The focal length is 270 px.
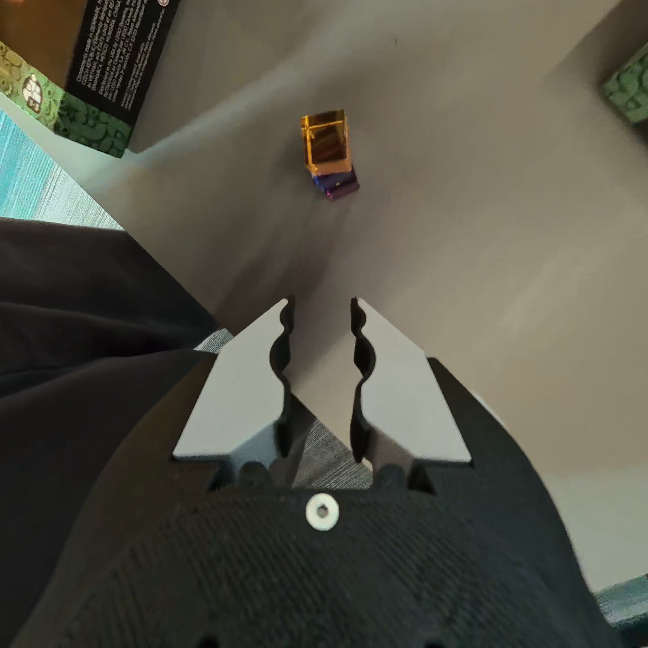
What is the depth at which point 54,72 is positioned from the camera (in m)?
0.191

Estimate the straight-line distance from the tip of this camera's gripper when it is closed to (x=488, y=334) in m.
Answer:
0.155

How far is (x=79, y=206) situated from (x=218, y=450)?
1.502 meters

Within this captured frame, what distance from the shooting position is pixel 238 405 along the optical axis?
0.075 metres

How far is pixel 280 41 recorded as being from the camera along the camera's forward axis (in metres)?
0.207

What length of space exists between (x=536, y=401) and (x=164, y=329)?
0.364 m

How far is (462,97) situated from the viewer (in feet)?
0.624

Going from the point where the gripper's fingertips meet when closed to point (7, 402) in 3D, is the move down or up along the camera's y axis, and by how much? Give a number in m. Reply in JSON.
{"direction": "down", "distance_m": 0.055}

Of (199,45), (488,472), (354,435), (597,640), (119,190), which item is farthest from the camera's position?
(119,190)

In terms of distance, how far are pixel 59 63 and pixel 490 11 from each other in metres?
0.293

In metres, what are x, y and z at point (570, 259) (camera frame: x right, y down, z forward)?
(0.180, -0.047, 0.199)

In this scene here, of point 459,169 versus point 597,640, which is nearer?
point 597,640

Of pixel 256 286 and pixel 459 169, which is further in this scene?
pixel 256 286

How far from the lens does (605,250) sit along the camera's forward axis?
0.631ft

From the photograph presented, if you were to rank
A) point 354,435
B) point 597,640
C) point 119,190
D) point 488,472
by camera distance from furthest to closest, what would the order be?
1. point 119,190
2. point 354,435
3. point 488,472
4. point 597,640

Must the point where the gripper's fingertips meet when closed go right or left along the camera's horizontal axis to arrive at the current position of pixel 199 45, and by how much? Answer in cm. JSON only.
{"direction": "left", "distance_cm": 10.1}

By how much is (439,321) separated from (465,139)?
13.5 cm

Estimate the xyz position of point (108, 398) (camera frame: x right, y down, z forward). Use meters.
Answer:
(-0.141, 0.049, 0.178)

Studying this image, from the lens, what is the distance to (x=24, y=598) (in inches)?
4.35

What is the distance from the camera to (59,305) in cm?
21.7

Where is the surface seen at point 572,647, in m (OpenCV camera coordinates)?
(0.033, 0.044, 0.037)

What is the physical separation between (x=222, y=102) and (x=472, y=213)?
22.2cm

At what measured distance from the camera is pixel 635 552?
0.238m

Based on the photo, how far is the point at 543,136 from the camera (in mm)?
185

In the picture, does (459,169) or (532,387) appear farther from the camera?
(532,387)

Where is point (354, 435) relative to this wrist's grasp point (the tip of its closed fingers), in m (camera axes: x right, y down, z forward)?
(0.010, 0.051, -0.064)

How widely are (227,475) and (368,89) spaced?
0.841 ft
